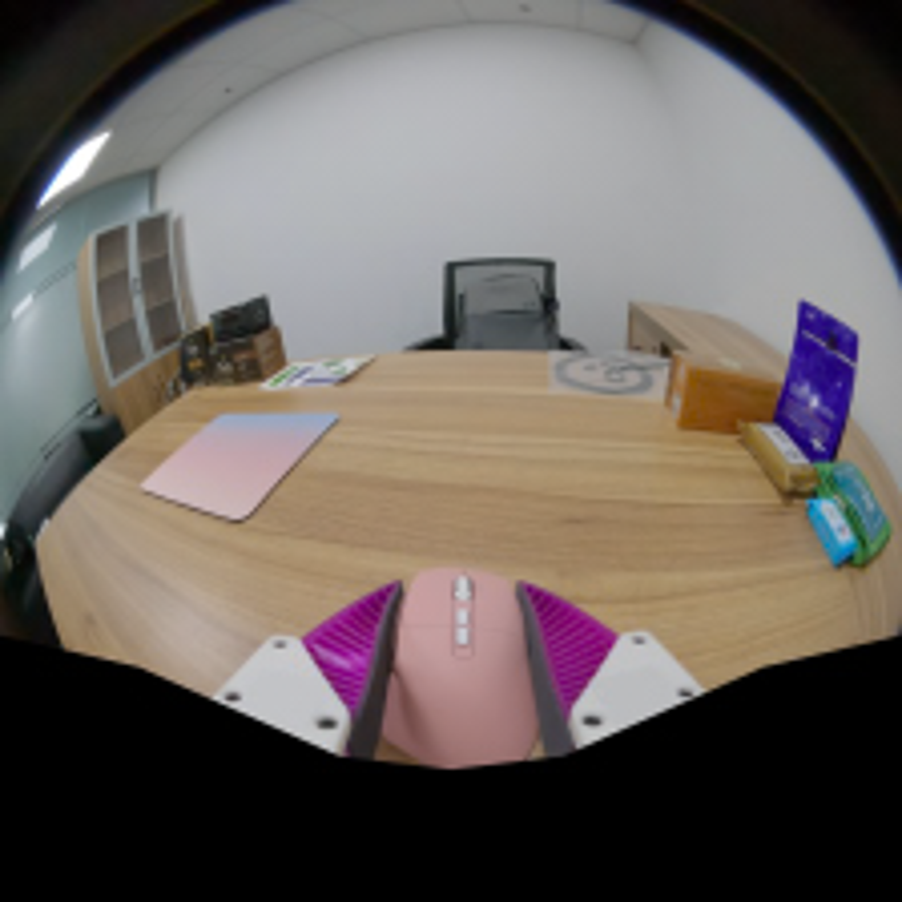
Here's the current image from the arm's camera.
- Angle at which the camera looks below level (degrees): 32
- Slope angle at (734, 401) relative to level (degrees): 86
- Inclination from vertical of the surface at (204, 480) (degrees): 89
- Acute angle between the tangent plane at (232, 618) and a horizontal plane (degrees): 0
